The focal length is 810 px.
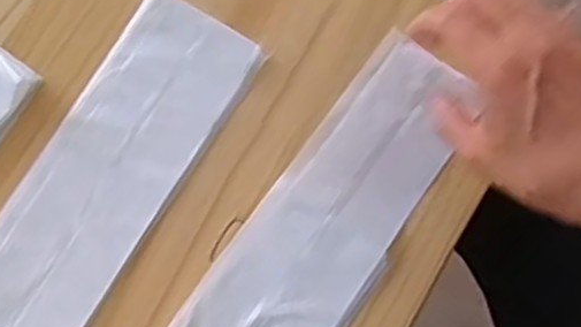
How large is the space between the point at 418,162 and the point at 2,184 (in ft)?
0.841

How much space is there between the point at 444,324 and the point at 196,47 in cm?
57.3

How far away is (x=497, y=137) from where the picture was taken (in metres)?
0.407

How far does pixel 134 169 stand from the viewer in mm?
489

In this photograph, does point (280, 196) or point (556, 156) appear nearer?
point (556, 156)

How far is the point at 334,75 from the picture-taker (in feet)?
1.694

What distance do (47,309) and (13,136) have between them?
0.108 m

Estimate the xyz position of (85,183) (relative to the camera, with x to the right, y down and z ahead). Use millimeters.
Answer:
(-123, 12, 482)

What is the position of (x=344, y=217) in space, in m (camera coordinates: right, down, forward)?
(0.032, 0.032, 0.497)

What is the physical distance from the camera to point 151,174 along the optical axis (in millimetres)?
491

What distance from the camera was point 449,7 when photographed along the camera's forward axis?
43.4cm

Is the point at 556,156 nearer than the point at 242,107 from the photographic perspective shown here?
Yes

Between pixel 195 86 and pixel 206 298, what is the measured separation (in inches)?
5.06

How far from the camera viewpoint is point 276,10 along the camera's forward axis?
511mm

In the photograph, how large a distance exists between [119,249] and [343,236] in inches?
5.29

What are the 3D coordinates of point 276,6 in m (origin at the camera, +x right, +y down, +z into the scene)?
(-0.009, -0.099, 0.512)

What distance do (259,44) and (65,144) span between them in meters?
0.135

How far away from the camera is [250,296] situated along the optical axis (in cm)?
47.3

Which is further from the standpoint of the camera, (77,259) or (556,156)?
(77,259)

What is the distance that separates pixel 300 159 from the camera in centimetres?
49.9

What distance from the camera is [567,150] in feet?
1.288
